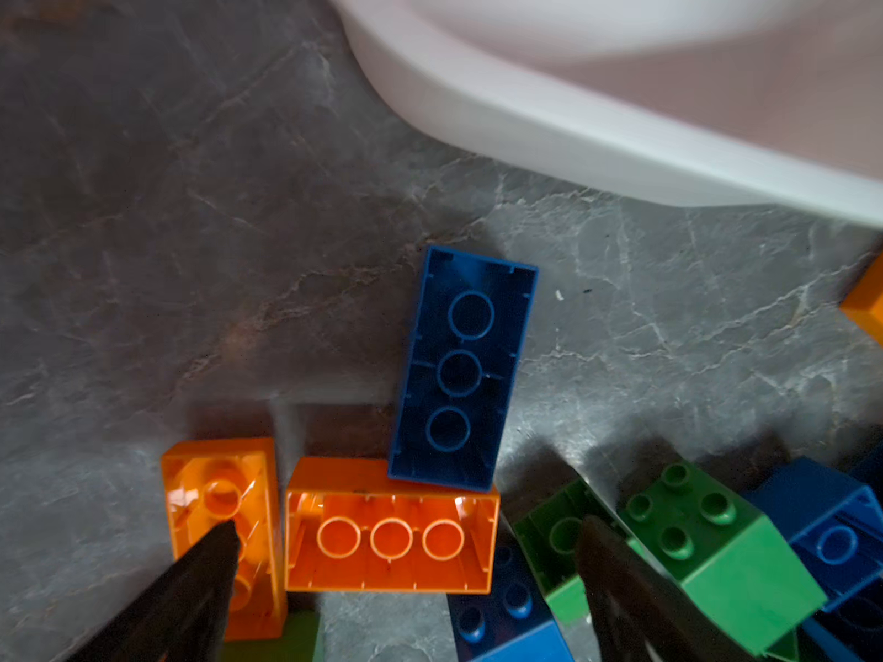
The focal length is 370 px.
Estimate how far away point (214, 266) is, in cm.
11.9
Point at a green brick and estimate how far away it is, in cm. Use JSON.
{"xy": [714, 541], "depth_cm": 11.3}
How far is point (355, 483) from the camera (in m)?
0.115
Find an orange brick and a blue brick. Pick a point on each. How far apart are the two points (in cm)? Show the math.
Orange brick: at (376, 534), depth ≈ 11.8 cm
Blue brick: at (475, 299), depth ≈ 10.9 cm
Offset across the image ≈ 7.5 cm
Depth offset = 11.8 − 10.9 = 0.9 cm
Distance = √(offset across the image² + depth offset²) = √(7.5² + 0.9²) = 7.6 cm
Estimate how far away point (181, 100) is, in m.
0.111
